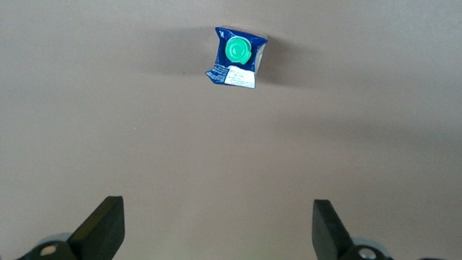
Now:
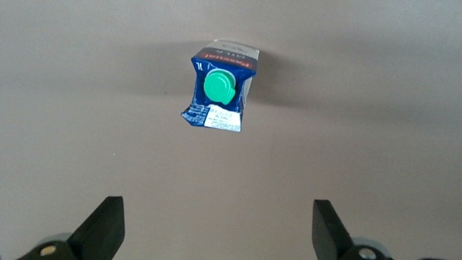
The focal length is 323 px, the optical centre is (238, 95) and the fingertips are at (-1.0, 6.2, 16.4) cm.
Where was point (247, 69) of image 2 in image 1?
[260, 38]
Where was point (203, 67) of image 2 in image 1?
[225, 35]
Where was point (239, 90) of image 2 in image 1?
[254, 53]
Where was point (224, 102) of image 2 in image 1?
[242, 62]
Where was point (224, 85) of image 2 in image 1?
[242, 49]
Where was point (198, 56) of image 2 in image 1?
[221, 27]
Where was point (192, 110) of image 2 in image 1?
[215, 69]
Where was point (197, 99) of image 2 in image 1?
[219, 60]
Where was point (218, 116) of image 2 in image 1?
[236, 75]
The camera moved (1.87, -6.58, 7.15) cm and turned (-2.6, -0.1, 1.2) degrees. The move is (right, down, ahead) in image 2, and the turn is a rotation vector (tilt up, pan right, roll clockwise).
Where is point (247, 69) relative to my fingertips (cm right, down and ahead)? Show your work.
In image 1: (260, 38)
Lens distortion: small
Without the rotation = (260, 38) rotated by (2.6, 0.1, -1.2) degrees = (259, 22)
Disparity in y = 22 − 69 = -47 px
Pixels from centre = 22 − 95 = -73 px
Depth = (focal length × move down − pixels from centre × move ahead) ÷ disparity = (323 × (-6.58) − (-73) × 7.15) ÷ (-47) = (-2125.34 − (-521.95)) ÷ (-47) = -1603.39 ÷ (-47) = 34.1 cm
Right of the camera = (x − centre x) × depth ÷ focal length = (247 − 238) × 34.1 ÷ 323 = 1.0 cm
Down from the camera = (y − centre y) × depth ÷ focal length = (69 − 95) × 34.1 ÷ 323 = -2.7 cm
Offset = (right, down, depth) − fingertips = (1.0, -2.7, 34.1) − (-1.0, 6.2, 16.4) = (2.0, -8.9, 17.7) cm
Between the fingers? no
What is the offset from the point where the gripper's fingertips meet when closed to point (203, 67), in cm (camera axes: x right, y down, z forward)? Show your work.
In image 1: (225, 35)
Lens distortion: small
Without the rotation = (225, 35) rotated by (2.6, 0.1, -1.2) degrees = (224, 20)
Disparity in y = 20 − 67 = -47 px
Pixels from centre = 20 − 95 = -75 px
Depth = (focal length × move down − pixels from centre × move ahead) ÷ disparity = (323 × (-6.58) − (-75) × 7.15) ÷ (-47) = (-2125.34 − (-536.25)) ÷ (-47) = -1589.09 ÷ (-47) = 33.8 cm
Right of the camera = (x − centre x) × depth ÷ focal length = (203 − 238) × 33.8 ÷ 323 = -3.7 cm
Down from the camera = (y − centre y) × depth ÷ focal length = (67 − 95) × 33.8 ÷ 323 = -2.9 cm
Offset = (right, down, depth) − fingertips = (-3.7, -2.9, 33.8) − (-1.0, 6.2, 16.4) = (-2.7, -9.1, 17.4) cm
Between the fingers? no
